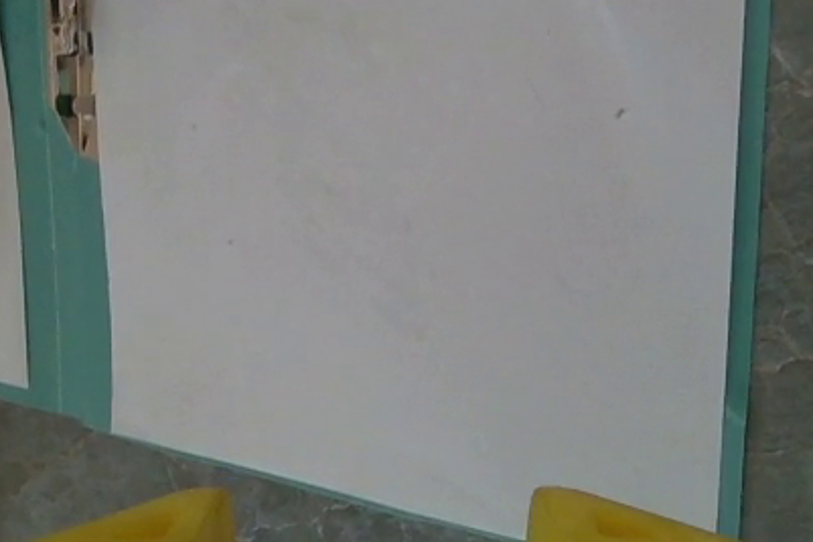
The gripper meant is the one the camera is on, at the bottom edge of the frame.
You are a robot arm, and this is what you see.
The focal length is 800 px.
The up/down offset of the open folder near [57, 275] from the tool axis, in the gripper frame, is 8.2 cm down.
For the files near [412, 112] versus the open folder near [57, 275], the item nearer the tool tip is the files.
